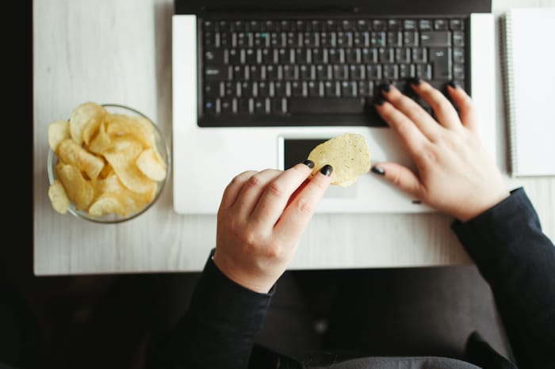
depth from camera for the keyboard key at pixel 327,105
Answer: approximately 0.715 m
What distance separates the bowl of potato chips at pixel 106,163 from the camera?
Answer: approximately 0.661 m
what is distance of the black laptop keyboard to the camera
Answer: approximately 0.715 m
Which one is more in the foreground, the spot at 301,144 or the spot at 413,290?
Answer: the spot at 301,144
